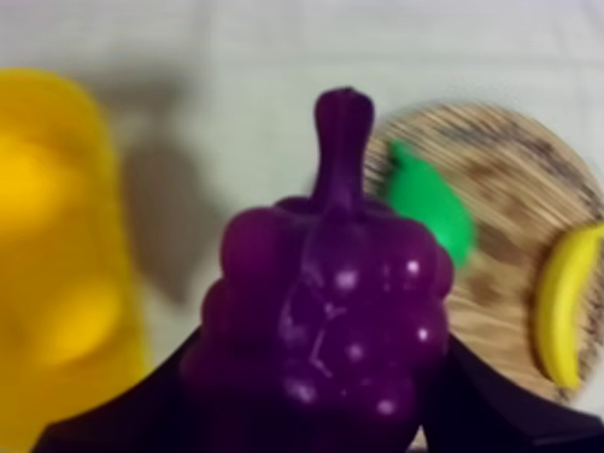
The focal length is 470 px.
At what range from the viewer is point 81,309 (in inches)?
13.45

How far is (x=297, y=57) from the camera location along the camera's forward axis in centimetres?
34.6

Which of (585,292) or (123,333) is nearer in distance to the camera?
(123,333)

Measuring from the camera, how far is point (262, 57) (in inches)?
13.53

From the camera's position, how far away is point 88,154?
0.332m

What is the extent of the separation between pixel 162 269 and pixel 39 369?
0.145 metres

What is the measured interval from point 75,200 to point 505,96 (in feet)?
1.205

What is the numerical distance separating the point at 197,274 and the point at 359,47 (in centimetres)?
21.9

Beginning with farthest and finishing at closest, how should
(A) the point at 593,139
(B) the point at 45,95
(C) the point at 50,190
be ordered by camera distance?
1. (A) the point at 593,139
2. (C) the point at 50,190
3. (B) the point at 45,95

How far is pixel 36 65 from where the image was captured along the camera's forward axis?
322 mm

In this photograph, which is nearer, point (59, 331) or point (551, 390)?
point (59, 331)

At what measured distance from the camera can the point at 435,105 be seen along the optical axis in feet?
1.181

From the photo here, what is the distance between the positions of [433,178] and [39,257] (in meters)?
0.311

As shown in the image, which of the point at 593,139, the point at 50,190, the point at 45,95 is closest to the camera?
the point at 45,95

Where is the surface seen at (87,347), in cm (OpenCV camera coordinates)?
(-17.6, 9.9, 34.4)

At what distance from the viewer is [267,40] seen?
0.343 metres

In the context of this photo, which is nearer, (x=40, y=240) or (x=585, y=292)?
(x=40, y=240)

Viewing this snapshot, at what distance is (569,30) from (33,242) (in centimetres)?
52.0

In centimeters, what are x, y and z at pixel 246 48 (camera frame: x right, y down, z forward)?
(-4.3, -13.8, 34.2)

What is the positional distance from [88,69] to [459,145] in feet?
0.995

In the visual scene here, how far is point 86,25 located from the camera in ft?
1.065

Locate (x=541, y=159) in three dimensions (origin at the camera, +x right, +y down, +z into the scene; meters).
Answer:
(0.208, -0.059, 0.364)

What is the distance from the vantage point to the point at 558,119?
14.71 inches
